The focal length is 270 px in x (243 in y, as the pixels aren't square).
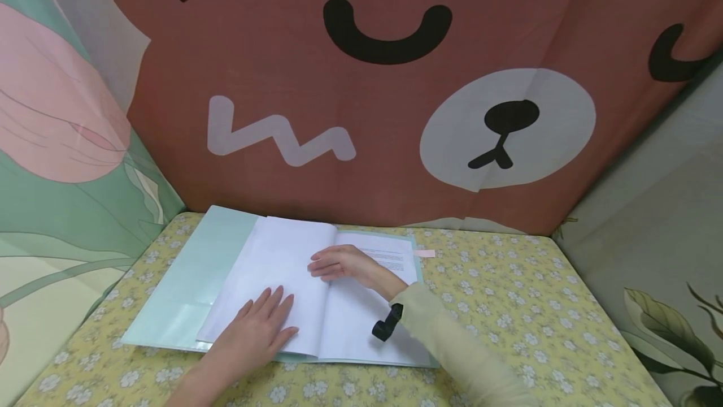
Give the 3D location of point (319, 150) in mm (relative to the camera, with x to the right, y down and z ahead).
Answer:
(-79, -119, 530)

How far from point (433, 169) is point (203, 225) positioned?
51.1 cm

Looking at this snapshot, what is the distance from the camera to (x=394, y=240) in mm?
664

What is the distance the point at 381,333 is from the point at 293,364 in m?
0.158

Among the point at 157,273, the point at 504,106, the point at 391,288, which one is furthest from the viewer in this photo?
the point at 157,273

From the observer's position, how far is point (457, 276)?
60.3cm

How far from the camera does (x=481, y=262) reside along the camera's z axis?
63.9 cm

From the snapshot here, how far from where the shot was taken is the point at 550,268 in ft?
2.082

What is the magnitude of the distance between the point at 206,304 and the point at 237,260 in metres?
0.097

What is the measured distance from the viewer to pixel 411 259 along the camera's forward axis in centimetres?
62.1

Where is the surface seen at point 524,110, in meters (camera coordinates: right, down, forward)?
(0.309, -0.192, 0.497)

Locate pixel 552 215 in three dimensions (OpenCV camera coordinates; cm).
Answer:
(49.7, 3.4, 68.6)

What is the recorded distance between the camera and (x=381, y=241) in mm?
656

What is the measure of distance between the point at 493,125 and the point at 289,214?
0.491 metres

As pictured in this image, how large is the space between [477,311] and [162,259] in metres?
0.685

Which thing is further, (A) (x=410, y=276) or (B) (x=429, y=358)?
(A) (x=410, y=276)

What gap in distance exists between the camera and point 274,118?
0.490 meters

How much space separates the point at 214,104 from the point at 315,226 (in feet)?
1.137

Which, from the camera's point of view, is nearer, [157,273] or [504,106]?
[504,106]

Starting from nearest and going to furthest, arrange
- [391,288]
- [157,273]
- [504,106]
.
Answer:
1. [391,288]
2. [504,106]
3. [157,273]

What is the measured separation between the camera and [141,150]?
22.17 inches

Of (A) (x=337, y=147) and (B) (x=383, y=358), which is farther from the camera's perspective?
(A) (x=337, y=147)

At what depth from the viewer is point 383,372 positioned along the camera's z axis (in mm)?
443
